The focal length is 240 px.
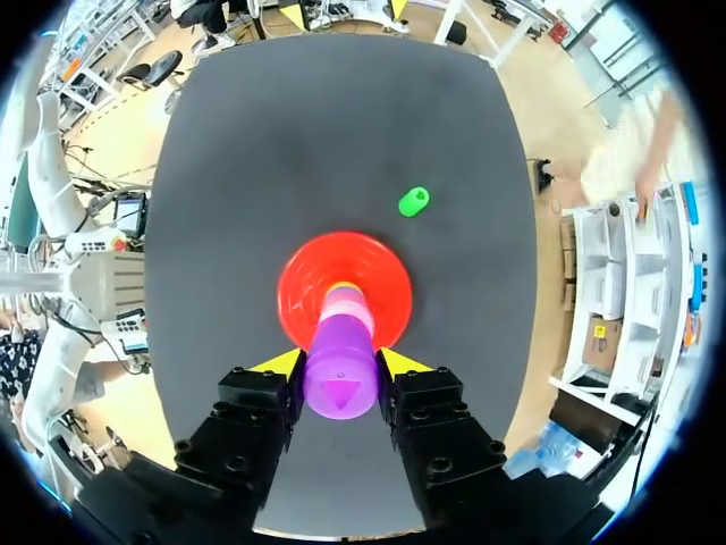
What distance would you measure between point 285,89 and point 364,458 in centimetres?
63.4

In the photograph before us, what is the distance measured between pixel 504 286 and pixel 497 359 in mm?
117

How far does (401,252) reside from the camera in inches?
12.26

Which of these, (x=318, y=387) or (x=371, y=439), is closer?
(x=318, y=387)

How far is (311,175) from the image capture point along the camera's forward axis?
0.314 metres

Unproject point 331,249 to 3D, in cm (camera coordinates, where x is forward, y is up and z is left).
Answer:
(29.0, 2.0, 2.1)

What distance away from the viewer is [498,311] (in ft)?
1.013

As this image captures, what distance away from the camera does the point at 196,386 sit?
0.306 meters

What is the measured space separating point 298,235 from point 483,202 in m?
0.274

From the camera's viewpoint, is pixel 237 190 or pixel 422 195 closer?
pixel 422 195

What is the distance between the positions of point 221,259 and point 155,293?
0.513 ft

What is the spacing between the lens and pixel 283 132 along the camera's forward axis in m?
0.315

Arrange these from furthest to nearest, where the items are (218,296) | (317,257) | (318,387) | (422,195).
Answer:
(218,296), (317,257), (422,195), (318,387)

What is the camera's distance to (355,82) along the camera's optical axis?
0.316 metres

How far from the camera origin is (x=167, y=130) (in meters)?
0.313

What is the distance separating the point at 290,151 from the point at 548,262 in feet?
4.725

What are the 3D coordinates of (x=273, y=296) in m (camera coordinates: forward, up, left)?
(0.310, -0.042, 0.101)

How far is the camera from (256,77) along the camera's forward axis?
31.6cm

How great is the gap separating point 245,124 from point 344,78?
0.182m

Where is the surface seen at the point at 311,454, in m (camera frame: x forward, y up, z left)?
(0.304, -0.314, 0.063)

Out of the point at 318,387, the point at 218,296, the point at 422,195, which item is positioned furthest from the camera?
the point at 218,296

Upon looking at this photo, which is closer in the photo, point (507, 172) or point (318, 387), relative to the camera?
point (318, 387)

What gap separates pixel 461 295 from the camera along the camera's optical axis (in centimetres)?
31.0
